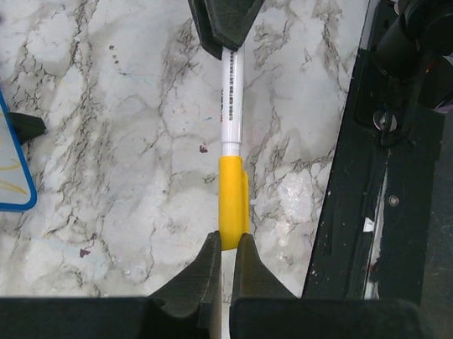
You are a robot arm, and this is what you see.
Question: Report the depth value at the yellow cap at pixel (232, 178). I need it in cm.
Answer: About 14.3 cm from the camera.

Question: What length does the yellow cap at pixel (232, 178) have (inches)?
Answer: I'd say 1.6 in.

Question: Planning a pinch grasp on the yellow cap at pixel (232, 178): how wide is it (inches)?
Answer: Roughly 0.5 in.

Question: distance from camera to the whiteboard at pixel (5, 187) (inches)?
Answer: Somewhere near 10.3 in.

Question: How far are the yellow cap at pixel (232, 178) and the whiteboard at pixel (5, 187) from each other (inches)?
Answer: Somewhere around 8.7 in.

